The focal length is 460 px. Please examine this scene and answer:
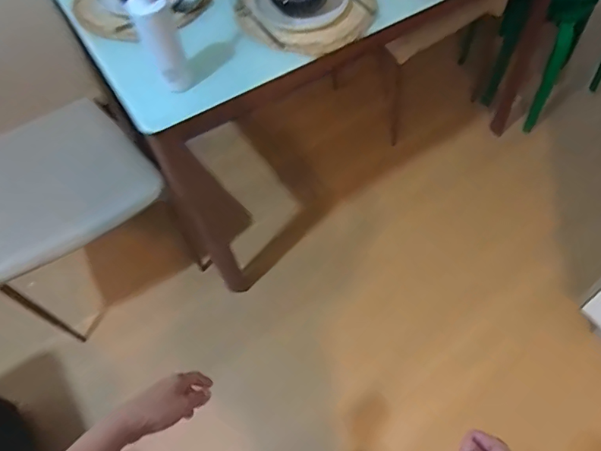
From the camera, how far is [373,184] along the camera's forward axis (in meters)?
1.547

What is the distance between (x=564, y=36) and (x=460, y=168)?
528mm

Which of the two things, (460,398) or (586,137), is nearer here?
(460,398)

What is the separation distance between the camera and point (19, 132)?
1374 mm

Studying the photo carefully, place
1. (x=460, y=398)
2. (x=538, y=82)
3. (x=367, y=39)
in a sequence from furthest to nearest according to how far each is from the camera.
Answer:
(x=538, y=82) → (x=460, y=398) → (x=367, y=39)

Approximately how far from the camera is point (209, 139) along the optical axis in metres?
1.614

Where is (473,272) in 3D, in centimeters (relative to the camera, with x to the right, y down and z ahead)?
(50.1, 13.4, 129.6)

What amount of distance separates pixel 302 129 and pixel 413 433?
0.998m

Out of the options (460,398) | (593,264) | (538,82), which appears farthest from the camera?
(538,82)

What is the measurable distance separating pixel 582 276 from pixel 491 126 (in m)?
0.630

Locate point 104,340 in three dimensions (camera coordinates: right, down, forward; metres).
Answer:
(-0.564, 0.332, 1.417)

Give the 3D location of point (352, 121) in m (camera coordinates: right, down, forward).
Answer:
(0.190, -0.376, 1.630)

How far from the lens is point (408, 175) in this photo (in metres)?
1.560

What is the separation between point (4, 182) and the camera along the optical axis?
4.838 feet

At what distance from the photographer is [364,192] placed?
153.3 cm

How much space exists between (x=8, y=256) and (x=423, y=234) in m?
1.077

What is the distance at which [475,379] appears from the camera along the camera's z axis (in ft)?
3.858

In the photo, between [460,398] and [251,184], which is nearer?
[460,398]

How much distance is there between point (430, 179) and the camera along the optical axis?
1.542 m

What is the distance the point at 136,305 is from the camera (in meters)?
1.449

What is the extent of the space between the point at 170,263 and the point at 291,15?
3.089ft

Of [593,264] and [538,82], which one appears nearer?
[593,264]

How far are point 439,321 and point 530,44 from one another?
37.40 inches
